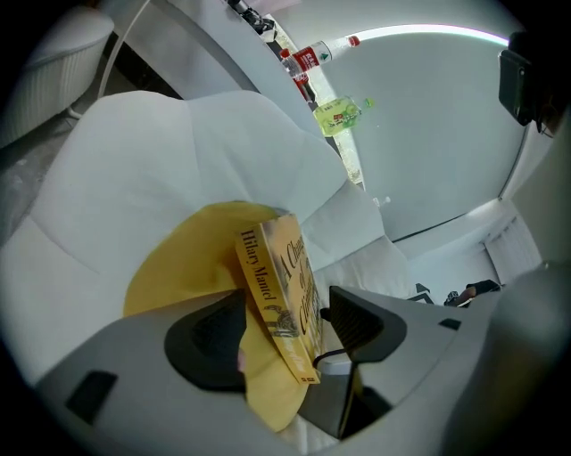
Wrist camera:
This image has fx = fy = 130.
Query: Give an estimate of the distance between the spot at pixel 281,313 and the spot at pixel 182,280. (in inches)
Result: around 3.4 inches
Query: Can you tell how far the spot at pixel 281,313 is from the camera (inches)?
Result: around 4.0 inches
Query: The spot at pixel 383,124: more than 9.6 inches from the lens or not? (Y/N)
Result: Y
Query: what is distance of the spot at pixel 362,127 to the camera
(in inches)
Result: around 18.9 inches
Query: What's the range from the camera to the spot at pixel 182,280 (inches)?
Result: around 3.5 inches
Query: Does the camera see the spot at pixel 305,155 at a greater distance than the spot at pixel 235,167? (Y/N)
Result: Y
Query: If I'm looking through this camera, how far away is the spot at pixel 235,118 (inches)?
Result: around 5.7 inches
